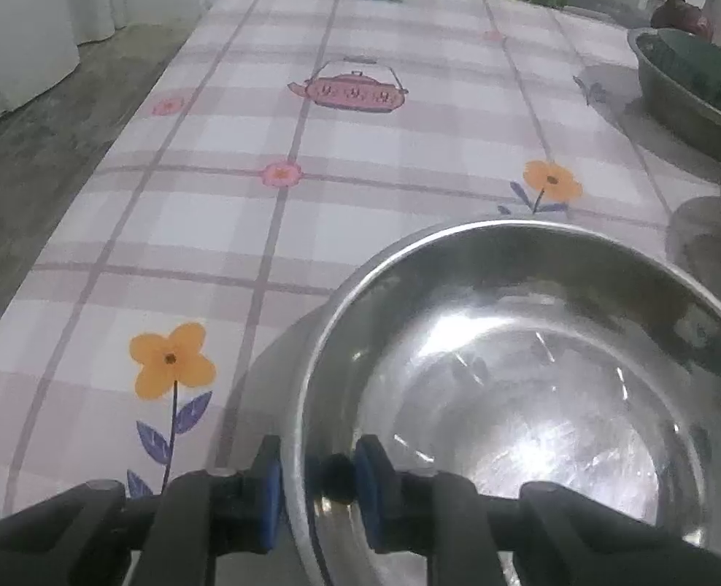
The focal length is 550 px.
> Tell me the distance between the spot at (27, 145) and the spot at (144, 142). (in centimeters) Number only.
104.2
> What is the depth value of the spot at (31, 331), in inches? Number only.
7.4
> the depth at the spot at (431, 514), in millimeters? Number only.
89
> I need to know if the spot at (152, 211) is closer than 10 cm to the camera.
No
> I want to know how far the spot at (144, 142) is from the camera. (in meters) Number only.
0.280
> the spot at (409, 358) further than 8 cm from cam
Yes
